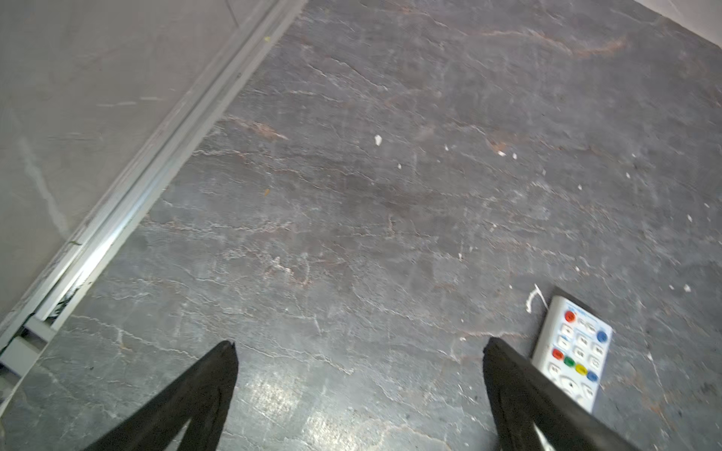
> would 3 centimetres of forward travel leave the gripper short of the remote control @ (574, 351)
yes
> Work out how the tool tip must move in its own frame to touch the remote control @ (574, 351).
right 18.2 centimetres / down 10.5 centimetres / forward 7.8 centimetres
